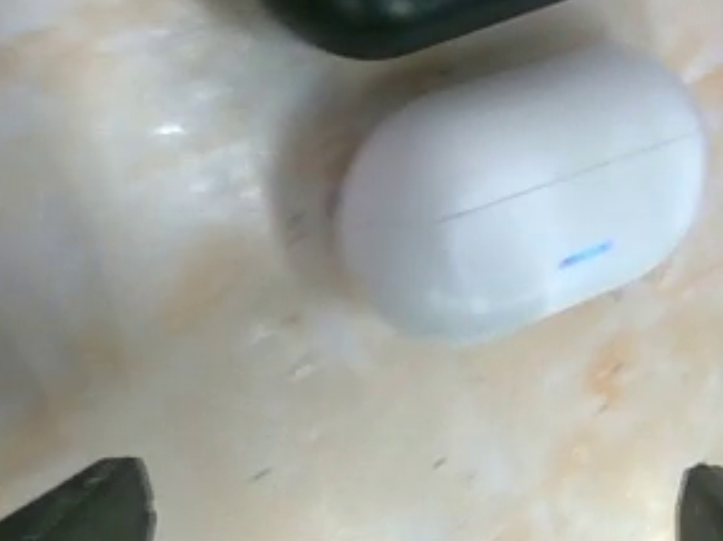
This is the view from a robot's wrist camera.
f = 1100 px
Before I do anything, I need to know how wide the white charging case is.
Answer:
~3.7 cm
